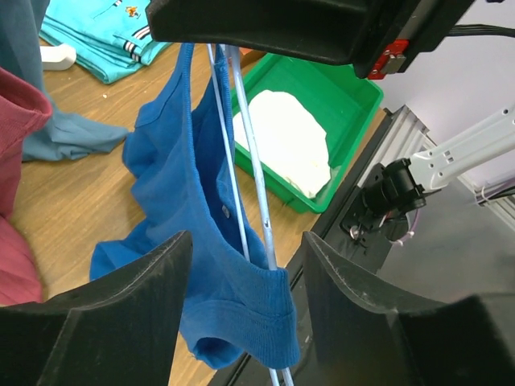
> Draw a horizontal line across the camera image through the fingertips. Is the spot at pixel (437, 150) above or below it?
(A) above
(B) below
A
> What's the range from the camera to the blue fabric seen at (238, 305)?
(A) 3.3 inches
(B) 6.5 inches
B
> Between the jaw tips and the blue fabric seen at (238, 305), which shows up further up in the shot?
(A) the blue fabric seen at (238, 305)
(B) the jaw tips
B
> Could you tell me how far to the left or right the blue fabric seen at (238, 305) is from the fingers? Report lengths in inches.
left by 0.2 inches
